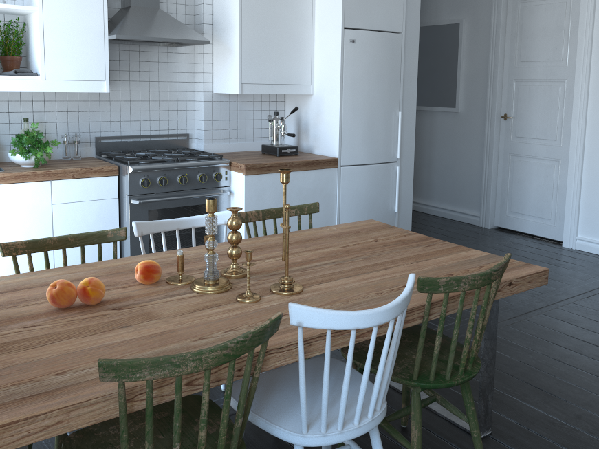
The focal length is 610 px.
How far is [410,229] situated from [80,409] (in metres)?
3.98

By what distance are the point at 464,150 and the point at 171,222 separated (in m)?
4.33

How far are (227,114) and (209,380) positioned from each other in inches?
133

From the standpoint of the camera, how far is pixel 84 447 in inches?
65.6

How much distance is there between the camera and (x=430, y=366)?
214 centimetres

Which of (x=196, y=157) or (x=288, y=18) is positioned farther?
(x=288, y=18)

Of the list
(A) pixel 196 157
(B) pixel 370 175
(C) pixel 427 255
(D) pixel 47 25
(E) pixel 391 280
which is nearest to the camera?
(E) pixel 391 280

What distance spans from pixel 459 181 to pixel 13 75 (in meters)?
4.43

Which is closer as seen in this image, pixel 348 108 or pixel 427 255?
pixel 427 255

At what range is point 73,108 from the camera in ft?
13.3

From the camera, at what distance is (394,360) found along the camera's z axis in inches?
73.6

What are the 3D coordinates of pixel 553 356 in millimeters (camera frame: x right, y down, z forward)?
(1342, 694, 3259)

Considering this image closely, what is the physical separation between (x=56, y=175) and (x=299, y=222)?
1.59 metres

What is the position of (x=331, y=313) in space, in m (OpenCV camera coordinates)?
(0.08, 0.23, 1.58)

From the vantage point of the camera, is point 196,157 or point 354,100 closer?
point 196,157

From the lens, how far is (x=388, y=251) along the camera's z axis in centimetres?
257

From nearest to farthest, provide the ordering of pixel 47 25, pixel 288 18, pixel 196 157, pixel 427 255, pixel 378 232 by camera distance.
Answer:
pixel 427 255 < pixel 378 232 < pixel 47 25 < pixel 196 157 < pixel 288 18

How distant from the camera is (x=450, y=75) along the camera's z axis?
6.23 metres

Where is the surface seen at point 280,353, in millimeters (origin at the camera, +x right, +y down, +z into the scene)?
(-49, 338, 1643)

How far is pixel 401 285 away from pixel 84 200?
92.0 inches

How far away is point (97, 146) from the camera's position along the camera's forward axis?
4.18m

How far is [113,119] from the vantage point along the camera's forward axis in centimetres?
423

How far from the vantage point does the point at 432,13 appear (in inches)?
249
